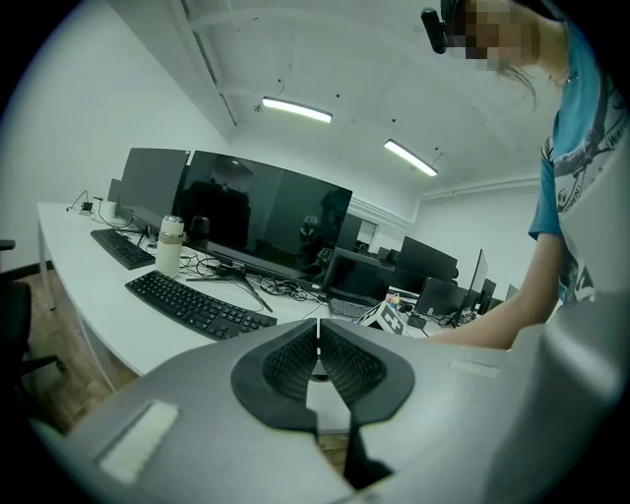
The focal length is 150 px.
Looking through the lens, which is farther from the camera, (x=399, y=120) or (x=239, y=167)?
(x=399, y=120)

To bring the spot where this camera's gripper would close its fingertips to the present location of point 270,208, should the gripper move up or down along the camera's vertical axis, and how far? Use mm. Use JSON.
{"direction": "up", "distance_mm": 186}

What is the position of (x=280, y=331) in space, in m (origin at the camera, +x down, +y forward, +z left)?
(0.050, 0.082, 0.022)

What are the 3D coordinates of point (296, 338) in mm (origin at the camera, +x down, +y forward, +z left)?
(51, 77, 12)

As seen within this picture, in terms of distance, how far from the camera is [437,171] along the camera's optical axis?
2.068m

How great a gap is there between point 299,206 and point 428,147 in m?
3.258

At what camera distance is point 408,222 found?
134.84 inches

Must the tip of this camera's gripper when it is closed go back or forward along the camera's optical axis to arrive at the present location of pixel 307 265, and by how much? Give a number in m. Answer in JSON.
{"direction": "forward", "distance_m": 0.391}

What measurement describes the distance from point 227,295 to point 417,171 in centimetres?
400.8

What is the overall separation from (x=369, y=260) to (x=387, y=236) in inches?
139.89

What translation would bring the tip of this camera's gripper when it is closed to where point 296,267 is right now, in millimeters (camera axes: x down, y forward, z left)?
(10, 389, 77)

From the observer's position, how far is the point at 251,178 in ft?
1.453

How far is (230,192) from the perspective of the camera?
1.459ft

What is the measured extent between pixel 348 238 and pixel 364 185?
2.859 metres

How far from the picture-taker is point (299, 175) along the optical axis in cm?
45.2

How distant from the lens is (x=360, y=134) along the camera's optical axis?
2.491 metres

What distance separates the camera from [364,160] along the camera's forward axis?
122.52 inches

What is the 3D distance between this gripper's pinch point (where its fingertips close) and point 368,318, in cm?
13.3

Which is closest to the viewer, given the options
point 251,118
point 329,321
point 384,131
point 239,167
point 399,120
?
point 329,321

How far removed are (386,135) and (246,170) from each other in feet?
10.149

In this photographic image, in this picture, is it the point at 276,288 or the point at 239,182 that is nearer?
the point at 239,182

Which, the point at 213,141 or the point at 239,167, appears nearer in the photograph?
the point at 239,167

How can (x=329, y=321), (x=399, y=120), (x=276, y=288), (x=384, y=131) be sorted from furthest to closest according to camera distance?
(x=384, y=131)
(x=399, y=120)
(x=276, y=288)
(x=329, y=321)

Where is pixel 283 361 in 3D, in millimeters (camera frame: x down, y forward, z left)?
(57, 63, 17)

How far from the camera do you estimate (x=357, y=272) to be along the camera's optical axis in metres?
0.691

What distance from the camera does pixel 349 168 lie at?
311.0 centimetres

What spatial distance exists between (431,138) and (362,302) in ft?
10.262
